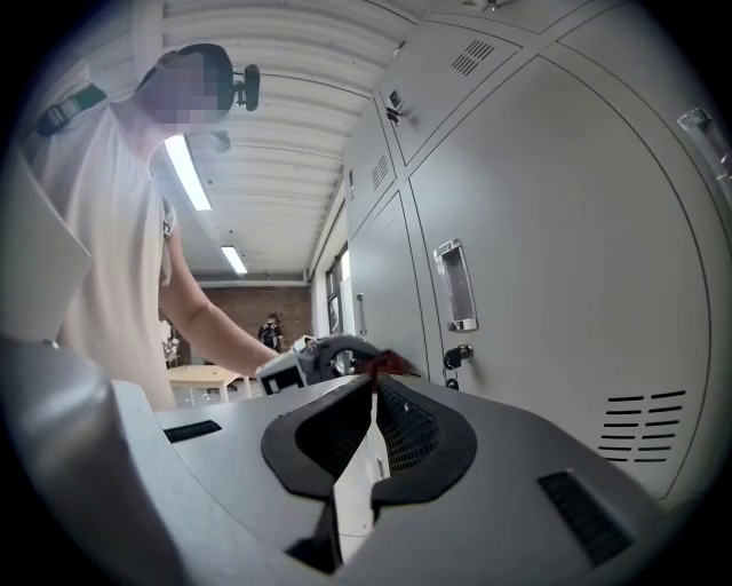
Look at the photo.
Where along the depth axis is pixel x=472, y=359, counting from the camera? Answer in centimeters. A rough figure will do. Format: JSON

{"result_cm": 17}

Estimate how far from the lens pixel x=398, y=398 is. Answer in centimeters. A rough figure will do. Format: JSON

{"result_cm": 8}

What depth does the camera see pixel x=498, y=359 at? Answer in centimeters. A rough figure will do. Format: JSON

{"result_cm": 14}

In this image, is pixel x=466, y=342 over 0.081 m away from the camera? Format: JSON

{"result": true}

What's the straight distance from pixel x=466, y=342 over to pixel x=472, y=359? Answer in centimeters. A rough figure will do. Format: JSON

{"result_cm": 2}

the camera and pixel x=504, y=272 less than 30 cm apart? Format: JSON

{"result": true}

